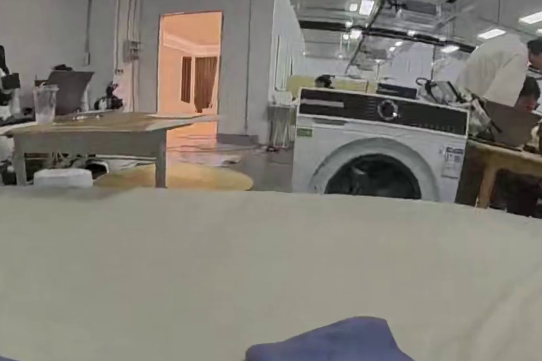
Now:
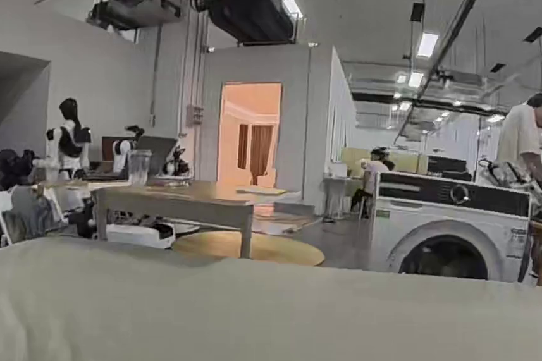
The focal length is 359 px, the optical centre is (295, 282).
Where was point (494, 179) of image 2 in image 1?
[431, 97]
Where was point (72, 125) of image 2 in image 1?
[0, 72]
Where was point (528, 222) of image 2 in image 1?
[466, 141]
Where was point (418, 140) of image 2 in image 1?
[370, 69]
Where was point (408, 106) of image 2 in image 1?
[359, 34]
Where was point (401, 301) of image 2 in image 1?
[306, 221]
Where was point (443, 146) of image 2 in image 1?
[394, 75]
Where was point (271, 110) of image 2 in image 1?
[212, 40]
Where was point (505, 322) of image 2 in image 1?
[424, 242]
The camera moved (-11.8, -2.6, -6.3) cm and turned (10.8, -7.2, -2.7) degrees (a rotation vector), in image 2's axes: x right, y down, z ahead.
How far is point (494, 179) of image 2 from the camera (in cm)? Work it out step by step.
Same point in image 1: (431, 97)
Lens distortion: too large to triangulate
Depth by eye: about 141.4 cm
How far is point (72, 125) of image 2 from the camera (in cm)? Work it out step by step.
Same point in image 1: (0, 72)
Lens distortion: too large to triangulate
Depth by eye: about 295.8 cm
